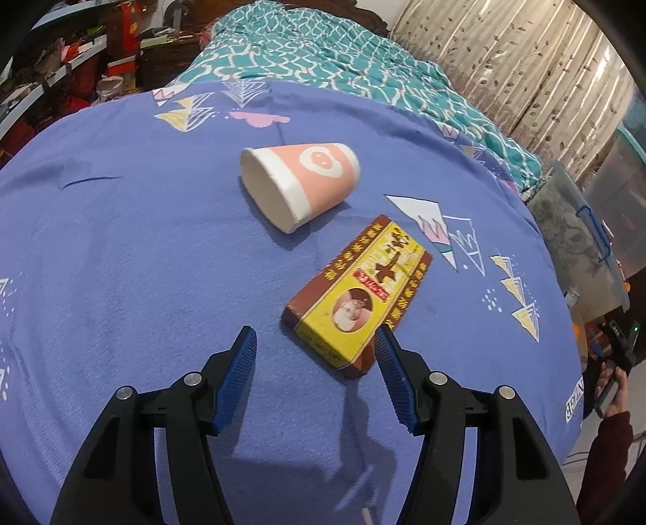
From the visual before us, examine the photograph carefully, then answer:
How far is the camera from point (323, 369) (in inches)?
5.76

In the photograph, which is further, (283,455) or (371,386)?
(371,386)

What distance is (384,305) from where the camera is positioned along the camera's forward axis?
0.154 meters

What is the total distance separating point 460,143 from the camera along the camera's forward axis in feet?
1.517

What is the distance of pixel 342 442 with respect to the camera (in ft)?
0.407

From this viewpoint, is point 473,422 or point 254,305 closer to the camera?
point 473,422

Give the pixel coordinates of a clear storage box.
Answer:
[573,225]

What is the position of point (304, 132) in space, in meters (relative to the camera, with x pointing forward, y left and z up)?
(0.293, 0.017, 0.185)

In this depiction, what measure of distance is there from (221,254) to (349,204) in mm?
131

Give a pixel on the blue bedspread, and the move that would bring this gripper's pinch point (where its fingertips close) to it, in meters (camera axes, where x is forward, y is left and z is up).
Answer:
[120,263], offset (0.007, 0.141, 0.041)

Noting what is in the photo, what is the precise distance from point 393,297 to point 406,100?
27.72 inches

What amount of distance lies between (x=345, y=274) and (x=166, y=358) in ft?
0.405

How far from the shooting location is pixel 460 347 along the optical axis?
0.614 feet

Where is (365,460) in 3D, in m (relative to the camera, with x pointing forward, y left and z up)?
(0.121, -0.030, -0.119)

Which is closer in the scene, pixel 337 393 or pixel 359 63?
pixel 337 393

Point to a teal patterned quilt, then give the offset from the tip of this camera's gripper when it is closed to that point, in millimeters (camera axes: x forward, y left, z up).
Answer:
[323, 60], offset (535, -22, 808)

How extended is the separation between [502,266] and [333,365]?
0.293m

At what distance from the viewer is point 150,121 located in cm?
23.6

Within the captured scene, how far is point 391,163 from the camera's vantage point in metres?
0.315

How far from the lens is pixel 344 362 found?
131mm
